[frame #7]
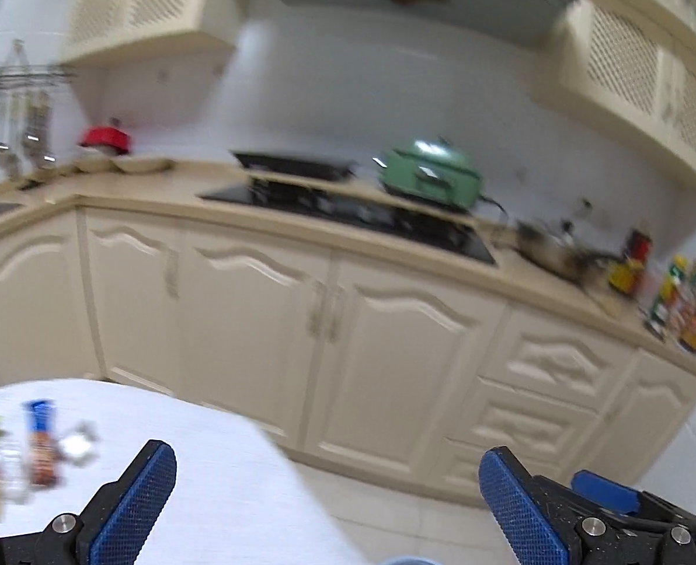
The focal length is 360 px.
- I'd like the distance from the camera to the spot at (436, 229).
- ~970 mm
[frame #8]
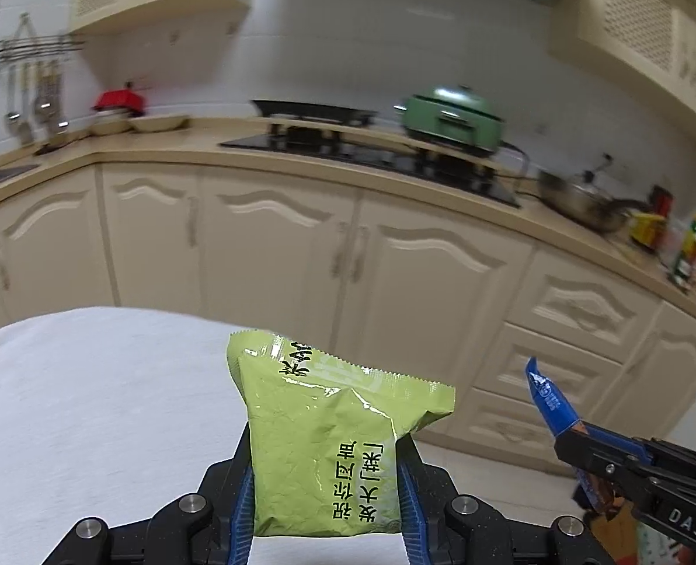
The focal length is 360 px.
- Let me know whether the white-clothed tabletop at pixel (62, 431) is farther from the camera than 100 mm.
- Yes
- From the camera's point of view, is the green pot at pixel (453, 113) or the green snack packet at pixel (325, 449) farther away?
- The green pot
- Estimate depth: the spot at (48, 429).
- ~163 mm
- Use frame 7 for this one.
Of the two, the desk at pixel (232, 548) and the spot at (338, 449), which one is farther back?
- The spot at (338, 449)
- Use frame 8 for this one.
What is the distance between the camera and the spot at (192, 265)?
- ~953 mm
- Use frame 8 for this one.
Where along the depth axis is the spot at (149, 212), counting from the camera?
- ~901 mm
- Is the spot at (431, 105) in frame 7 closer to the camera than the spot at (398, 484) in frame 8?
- No
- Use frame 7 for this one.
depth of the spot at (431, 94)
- ~1192 mm
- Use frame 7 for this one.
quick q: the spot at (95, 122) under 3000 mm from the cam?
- Yes
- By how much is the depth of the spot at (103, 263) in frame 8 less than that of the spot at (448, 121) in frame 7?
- 222 mm
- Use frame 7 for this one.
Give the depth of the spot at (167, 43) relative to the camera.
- ~1129 mm
